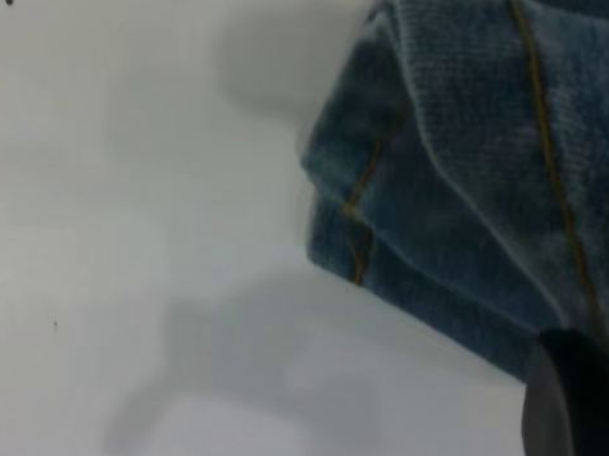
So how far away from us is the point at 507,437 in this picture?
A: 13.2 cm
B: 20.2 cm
B
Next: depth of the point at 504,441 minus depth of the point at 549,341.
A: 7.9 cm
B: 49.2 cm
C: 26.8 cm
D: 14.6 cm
A
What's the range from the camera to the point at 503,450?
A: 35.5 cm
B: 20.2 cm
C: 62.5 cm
B
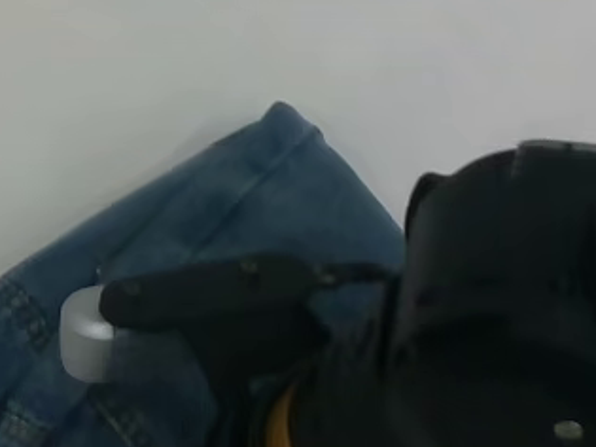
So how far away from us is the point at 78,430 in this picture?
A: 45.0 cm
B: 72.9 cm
A
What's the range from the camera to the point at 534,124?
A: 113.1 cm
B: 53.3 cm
B
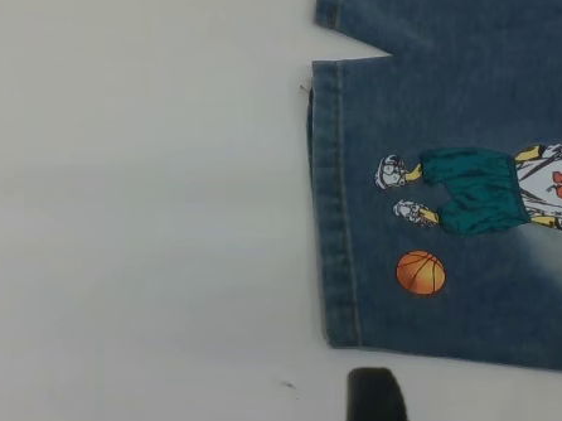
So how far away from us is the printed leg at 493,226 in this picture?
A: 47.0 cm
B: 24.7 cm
A
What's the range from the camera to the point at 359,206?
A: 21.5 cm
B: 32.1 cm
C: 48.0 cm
C
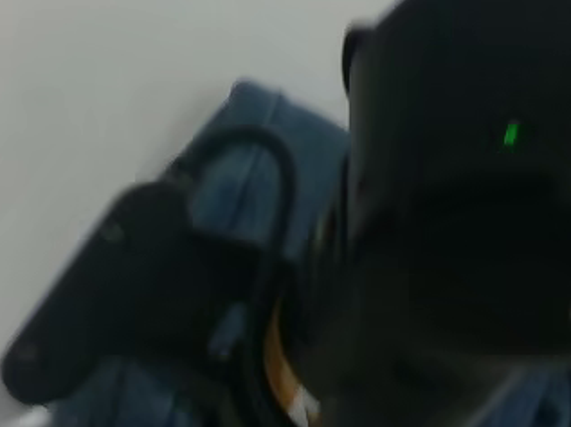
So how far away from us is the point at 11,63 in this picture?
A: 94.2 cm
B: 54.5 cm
B
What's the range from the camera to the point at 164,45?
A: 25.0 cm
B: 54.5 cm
B
